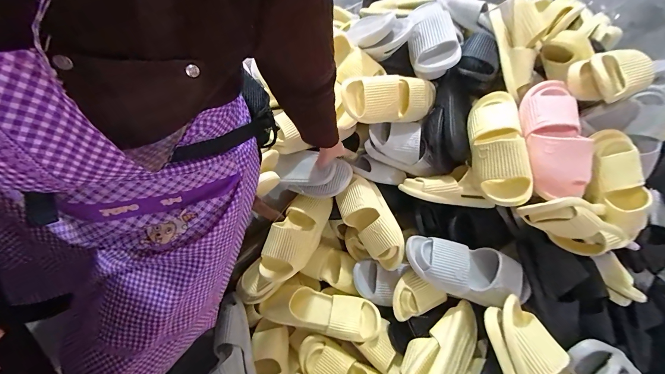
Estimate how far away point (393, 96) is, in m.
0.63
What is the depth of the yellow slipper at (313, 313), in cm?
72.6
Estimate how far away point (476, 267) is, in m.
0.61
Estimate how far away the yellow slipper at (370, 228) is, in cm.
71.2
